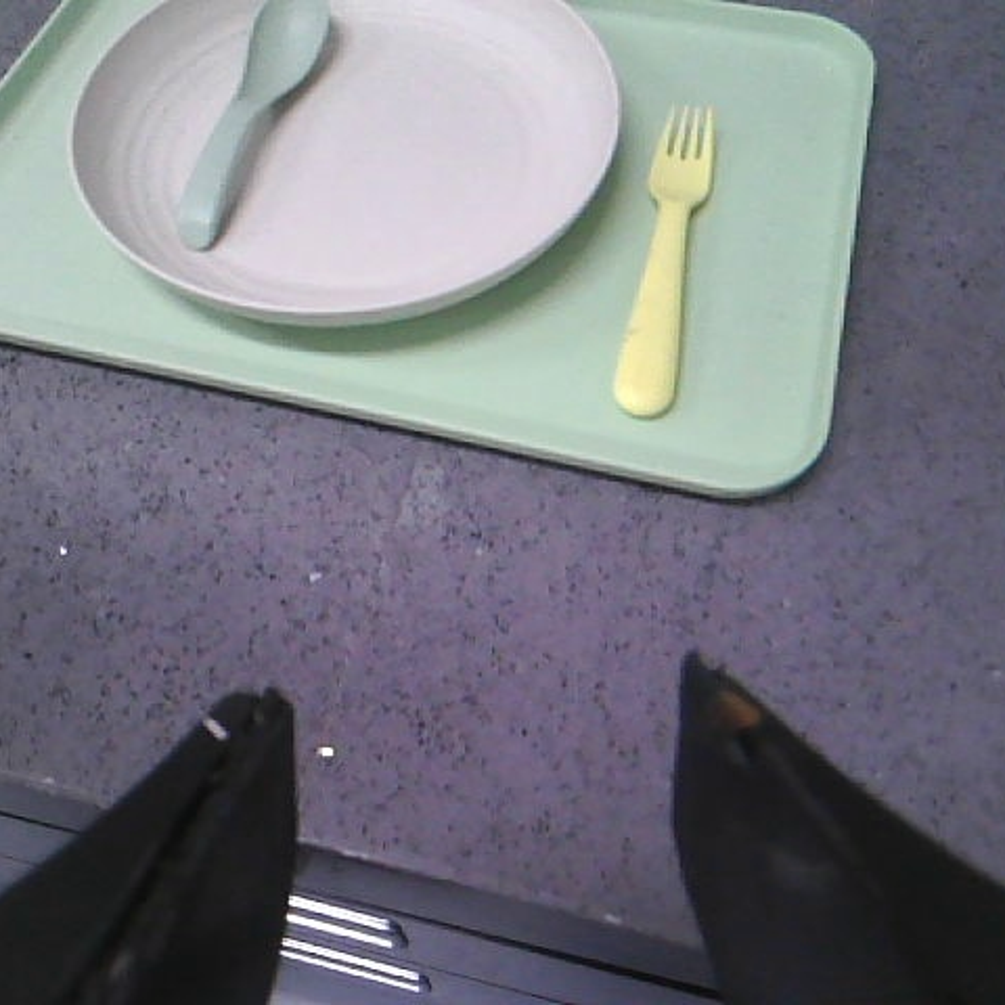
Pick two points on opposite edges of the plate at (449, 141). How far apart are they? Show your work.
True size ≈ 21.2 cm
Opposite edges: (72, 163), (608, 163)
Apparent size = 608 - 72 = 536 px
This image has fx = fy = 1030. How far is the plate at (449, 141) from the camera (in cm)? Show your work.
Depth = focal length · true size / apparent size = 1030 · 21.2 / 536 = 40.7 cm
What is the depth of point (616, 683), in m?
0.322
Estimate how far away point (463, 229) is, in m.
0.424
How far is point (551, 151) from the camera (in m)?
0.445
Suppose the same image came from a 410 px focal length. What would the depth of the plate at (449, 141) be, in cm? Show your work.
Depth = focal length · true size / apparent size = 410 · 21.2 / 536 = 16.2 cm
